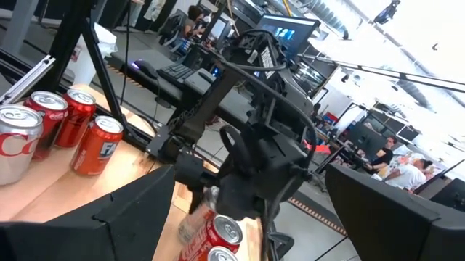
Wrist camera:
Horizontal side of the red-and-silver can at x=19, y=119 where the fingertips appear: right
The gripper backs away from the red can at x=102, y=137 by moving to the right.
